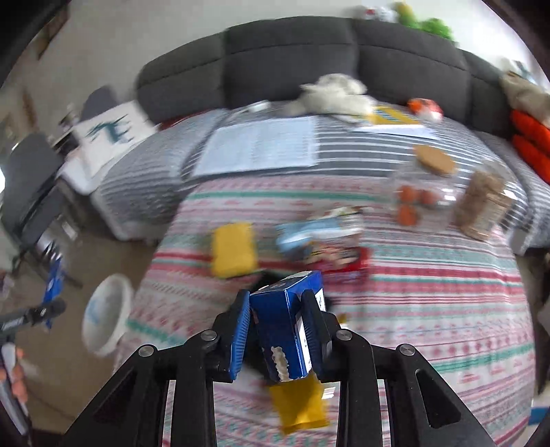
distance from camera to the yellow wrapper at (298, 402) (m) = 0.17
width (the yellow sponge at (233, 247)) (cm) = 7
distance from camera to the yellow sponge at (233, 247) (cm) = 31
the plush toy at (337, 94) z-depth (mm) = 496
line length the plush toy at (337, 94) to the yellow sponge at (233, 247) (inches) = 21
